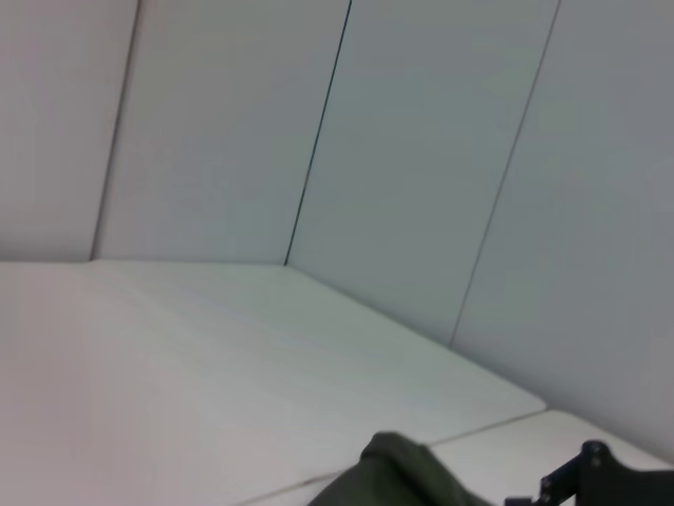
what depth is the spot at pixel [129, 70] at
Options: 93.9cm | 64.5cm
93.9cm
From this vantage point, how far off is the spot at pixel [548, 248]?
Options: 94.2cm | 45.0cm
94.2cm
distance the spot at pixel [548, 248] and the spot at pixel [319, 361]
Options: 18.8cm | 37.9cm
37.9cm
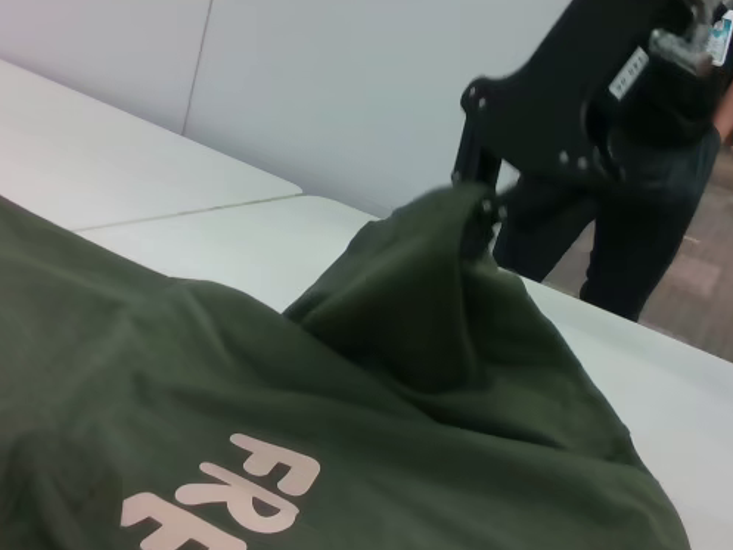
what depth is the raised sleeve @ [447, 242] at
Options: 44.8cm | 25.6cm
44.8cm
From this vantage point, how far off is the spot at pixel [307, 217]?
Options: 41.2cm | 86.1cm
86.1cm
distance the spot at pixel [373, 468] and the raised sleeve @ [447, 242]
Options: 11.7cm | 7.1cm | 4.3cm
11.7cm
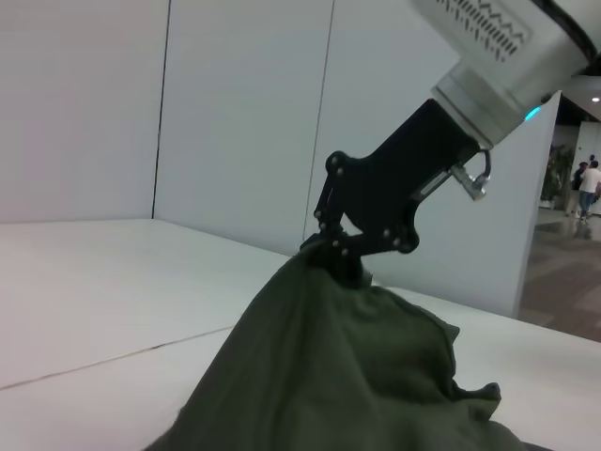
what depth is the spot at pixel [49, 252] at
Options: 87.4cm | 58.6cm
87.4cm
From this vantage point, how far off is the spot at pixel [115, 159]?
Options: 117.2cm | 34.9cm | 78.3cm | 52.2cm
117.2cm
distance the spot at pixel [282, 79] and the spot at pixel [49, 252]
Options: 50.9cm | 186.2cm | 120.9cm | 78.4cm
50.9cm
